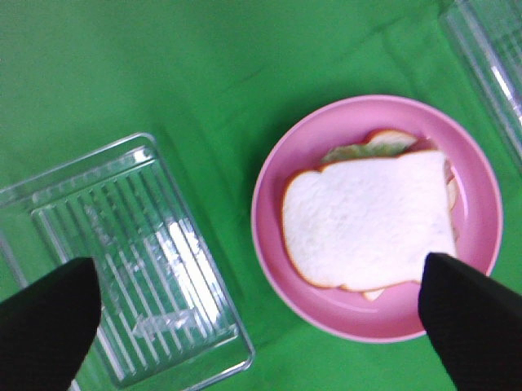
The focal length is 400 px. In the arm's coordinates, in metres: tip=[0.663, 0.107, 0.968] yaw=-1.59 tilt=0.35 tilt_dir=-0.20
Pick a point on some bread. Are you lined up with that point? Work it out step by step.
Bread: pixel (364, 219)
Where the gripper would land: (236, 208)
Offset right in the image ≈ 0.098 m
Offset up in the image ≈ -0.003 m
Image right, in the arm's axes = (cos(yaw), sin(yaw)) = (cos(-1.59), sin(-1.59)) = (-0.019, -1.000)
Image up, in the arm's axes = (-sin(yaw), cos(yaw)) = (1.000, -0.019)
Move = offset right * image right + offset up * image up = 0.098 * (-0.019, -1.000) + (-0.003) * (1.000, -0.019) = (-0.005, -0.098) m
New position = tip + move = (0.663, 0.107) + (-0.005, -0.098) = (0.658, 0.009) m
Length of the move = sqrt((-0.005)^2 + (-0.098)^2) = 0.098 m
Lined up (within 0.02 m)? 0.098 >= 0.02, so no
